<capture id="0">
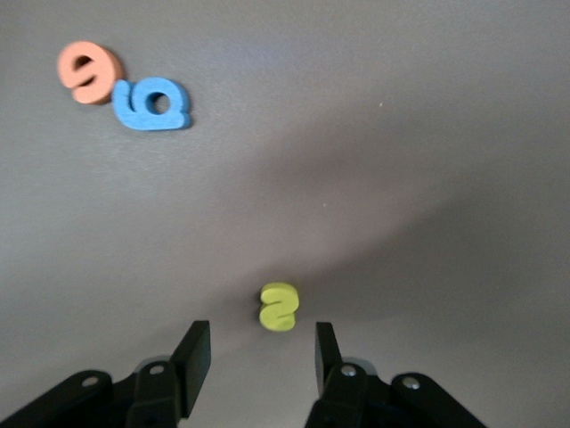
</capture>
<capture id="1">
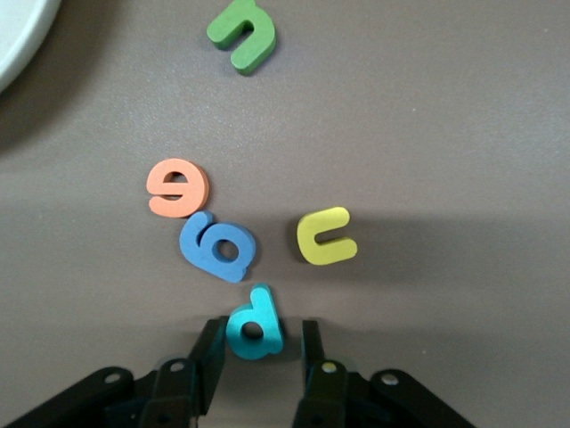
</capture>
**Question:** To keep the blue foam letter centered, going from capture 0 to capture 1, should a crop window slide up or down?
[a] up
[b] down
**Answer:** b

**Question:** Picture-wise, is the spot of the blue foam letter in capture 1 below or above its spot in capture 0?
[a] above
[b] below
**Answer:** b

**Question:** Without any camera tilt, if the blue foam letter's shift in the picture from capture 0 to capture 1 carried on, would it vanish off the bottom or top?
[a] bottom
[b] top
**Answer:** a

